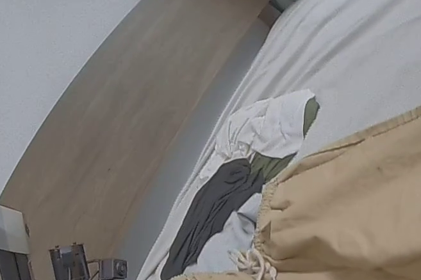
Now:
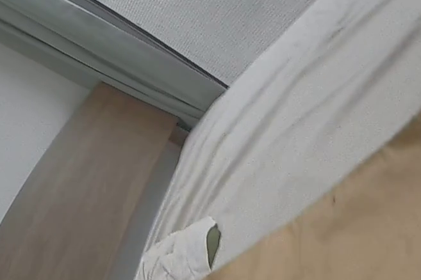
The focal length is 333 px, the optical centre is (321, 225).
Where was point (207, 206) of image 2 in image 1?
[304, 80]
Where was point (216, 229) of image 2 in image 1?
[314, 101]
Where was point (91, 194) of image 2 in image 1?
[176, 53]
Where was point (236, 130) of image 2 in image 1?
[343, 14]
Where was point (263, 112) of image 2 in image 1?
[378, 1]
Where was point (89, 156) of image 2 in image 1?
[179, 17]
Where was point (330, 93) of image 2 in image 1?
out of view
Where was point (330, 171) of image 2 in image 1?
out of view
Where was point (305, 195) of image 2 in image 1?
out of view
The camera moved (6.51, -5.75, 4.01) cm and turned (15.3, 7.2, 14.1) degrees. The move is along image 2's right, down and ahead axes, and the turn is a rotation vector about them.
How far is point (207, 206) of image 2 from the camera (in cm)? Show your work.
Same point in image 1: (304, 80)
Lens distortion: too large to triangulate
Depth by eye ≈ 70.3 cm
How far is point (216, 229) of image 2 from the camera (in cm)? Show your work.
Same point in image 1: (314, 101)
Lens distortion: too large to triangulate
Depth by eye ≈ 58.9 cm
